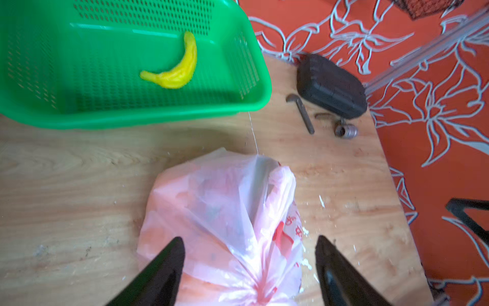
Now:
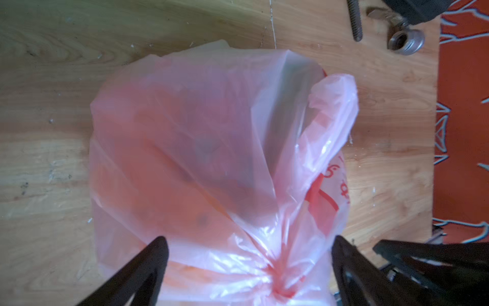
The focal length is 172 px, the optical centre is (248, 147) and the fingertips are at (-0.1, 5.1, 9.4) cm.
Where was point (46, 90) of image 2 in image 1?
[116, 183]
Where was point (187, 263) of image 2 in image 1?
[205, 279]
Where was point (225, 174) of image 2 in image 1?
[226, 224]
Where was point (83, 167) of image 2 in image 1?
[127, 234]
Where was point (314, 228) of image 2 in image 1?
[279, 254]
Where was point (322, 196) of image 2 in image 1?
[284, 235]
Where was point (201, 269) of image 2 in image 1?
[214, 284]
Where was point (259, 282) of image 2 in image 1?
[248, 293]
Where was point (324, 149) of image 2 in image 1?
[279, 206]
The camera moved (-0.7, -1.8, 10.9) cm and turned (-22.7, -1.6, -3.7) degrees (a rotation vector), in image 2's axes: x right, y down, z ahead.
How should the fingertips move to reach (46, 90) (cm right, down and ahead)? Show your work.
Same point in image 1: (116, 183)
Lens distortion: small
Without the rotation = (116, 183) rotated by (22.7, 1.6, 3.7) degrees = (123, 106)
Shift in x = 123 - 46 = 77 px
Pixels from centre = 123 - 248 = -125 px
Depth = (focal length × move right - pixels from centre × move ahead) / shift = (172 × (-0.7) - (-125) × 10.9) / 77 = (-120.4 - (-1362.5)) / 77 = 1242.1 / 77 = 16.1 cm
Right of the camera ≈ -19.0 cm
Down from the camera ≈ -5.0 cm
From the fingertips = (right, down, depth) - fingertips = (-19.0, -5.0, 16.1) - (-0.1, 5.1, 9.4) = (-18.9, -10.1, 6.7) cm
Would closing now pinch that exact spot? no
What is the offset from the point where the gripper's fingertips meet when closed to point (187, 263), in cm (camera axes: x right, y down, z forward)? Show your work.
Same point in image 1: (205, 279)
Lens distortion: small
Without the rotation = (205, 279) rotated by (22.7, 1.6, 3.7) degrees = (212, 190)
Shift in y = 190 - 263 = -73 px
Pixels from centre = 190 - 147 = 43 px
Depth = (focal length × move down - pixels from centre × move ahead) / shift = (172 × (-1.8) - 43 × 10.9) / (-73) = (-309.6 - 468.7) / (-73) = -778.3 / (-73) = 10.7 cm
Right of the camera ≈ -3.8 cm
Down from the camera ≈ 6.8 cm
From the fingertips = (right, down, depth) - fingertips = (-3.8, 6.8, 10.7) - (-0.1, 5.1, 9.4) = (-3.7, 1.7, 1.3) cm
Would closing now pinch that exact spot? no
